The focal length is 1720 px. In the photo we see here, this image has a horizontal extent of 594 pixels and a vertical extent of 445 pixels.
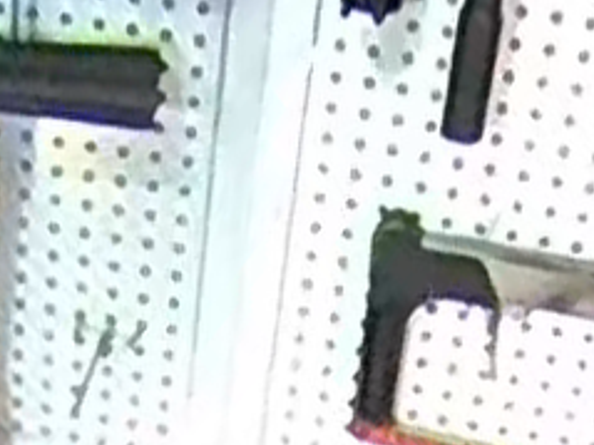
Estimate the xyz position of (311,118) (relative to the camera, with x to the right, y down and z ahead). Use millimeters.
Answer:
(7, -50, 837)

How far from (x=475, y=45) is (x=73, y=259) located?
244 millimetres

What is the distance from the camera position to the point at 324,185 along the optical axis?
2.791ft

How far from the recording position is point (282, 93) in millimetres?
831

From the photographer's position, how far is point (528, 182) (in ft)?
2.734

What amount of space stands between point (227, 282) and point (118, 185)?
7.6 cm

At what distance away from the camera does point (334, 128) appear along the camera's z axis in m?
0.837

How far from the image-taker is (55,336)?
916 mm

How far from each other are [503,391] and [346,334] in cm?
8.7

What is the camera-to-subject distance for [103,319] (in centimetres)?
90.4

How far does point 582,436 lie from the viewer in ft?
2.972

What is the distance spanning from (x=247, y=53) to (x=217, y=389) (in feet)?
0.652

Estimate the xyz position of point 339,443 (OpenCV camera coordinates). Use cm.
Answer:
(2.3, 11.9, 92.2)

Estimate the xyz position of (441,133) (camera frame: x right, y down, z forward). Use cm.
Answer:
(6.8, -4.2, 81.9)

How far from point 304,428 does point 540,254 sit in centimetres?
16.7

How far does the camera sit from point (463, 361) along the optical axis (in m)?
0.886

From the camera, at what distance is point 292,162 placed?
84.8 cm
